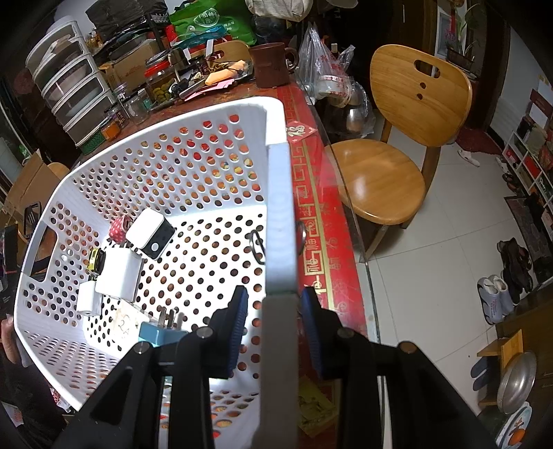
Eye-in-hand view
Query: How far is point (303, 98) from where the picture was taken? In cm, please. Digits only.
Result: 37.1
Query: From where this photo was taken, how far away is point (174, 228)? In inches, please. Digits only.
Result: 9.1
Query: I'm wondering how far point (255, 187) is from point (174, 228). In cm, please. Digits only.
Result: 10.8
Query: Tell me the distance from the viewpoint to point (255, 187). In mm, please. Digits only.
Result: 209
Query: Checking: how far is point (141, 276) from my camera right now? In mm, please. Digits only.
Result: 208
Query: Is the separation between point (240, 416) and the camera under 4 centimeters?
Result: No
